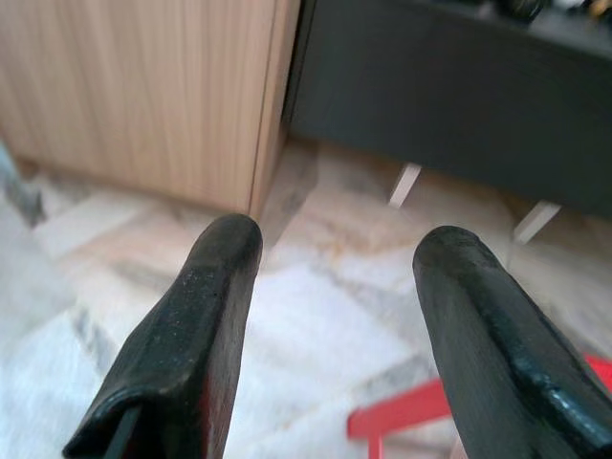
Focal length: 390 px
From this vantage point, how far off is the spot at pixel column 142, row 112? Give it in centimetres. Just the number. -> 74.5
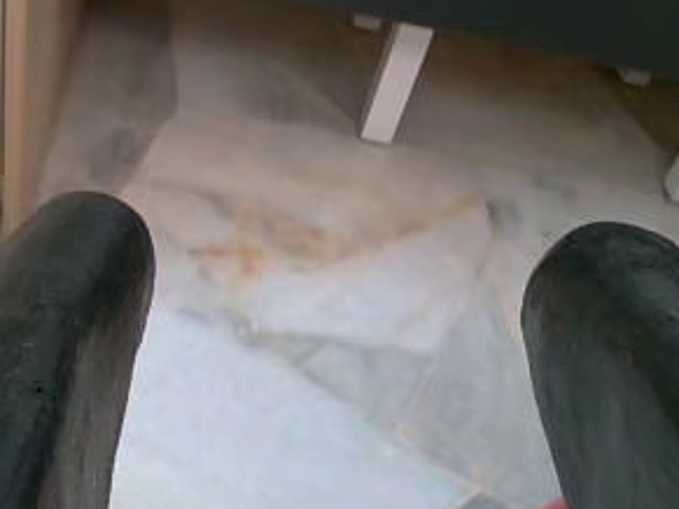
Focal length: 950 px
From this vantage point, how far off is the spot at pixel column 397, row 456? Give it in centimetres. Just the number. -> 84.8
